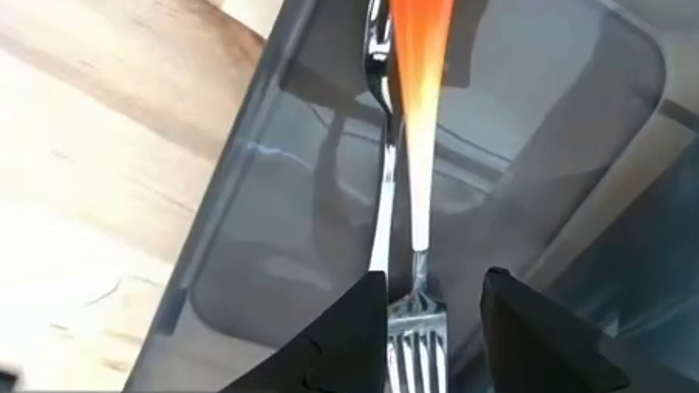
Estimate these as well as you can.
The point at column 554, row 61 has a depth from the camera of 16 centimetres.
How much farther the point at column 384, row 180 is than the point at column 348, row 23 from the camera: 3 centimetres.
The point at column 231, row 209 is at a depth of 19 centimetres.
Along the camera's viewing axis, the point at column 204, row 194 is 18 centimetres out.
